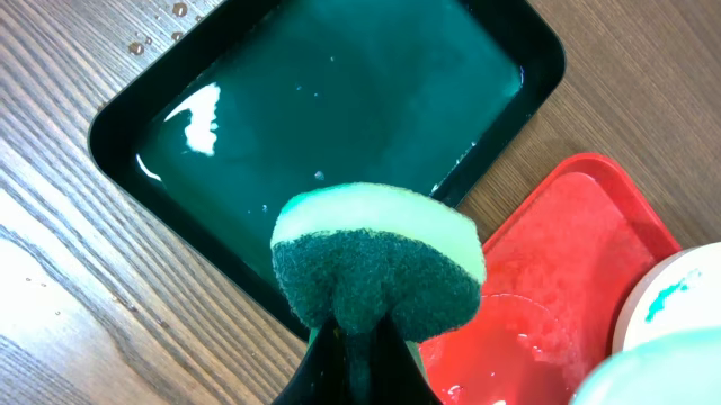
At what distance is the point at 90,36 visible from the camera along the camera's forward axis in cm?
22.6

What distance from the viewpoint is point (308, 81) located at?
0.835 feet

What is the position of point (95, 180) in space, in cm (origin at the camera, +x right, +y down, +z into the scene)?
(-16.5, -1.5, 22.5)

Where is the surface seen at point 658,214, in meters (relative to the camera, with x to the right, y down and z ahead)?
(0.269, 0.009, 0.327)

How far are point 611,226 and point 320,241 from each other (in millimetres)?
324

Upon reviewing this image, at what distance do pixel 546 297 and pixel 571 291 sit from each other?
24 mm

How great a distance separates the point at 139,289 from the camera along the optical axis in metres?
0.23

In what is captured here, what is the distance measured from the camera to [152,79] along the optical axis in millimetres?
203

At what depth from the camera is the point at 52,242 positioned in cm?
21.9

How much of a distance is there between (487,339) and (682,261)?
0.568 ft

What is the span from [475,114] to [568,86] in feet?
0.32

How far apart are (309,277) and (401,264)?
2.1 centimetres

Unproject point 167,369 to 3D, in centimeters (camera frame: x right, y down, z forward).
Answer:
(-12.4, 10.6, 23.2)

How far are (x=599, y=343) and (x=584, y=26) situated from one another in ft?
0.90

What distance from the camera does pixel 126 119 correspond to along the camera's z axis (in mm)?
207

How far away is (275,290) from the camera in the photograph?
24.5cm

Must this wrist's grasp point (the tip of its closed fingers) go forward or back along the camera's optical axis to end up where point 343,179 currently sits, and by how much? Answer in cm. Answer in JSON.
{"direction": "forward", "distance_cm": 16.3}

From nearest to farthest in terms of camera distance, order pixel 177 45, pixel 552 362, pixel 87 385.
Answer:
pixel 177 45
pixel 87 385
pixel 552 362

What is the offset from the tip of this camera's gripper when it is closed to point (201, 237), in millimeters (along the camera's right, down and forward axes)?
(-100, -12, 135)

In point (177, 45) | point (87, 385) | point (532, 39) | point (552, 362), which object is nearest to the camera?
point (177, 45)

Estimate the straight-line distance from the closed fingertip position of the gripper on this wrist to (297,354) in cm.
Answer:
17.6

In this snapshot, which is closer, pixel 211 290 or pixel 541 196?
pixel 211 290

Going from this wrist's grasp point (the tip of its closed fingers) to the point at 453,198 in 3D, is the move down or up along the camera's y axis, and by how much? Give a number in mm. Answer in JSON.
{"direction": "up", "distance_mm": 37}

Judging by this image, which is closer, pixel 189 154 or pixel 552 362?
pixel 189 154

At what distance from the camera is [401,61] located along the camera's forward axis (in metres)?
0.27

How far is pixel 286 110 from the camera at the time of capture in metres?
0.25

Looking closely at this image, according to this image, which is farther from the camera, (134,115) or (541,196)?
(541,196)
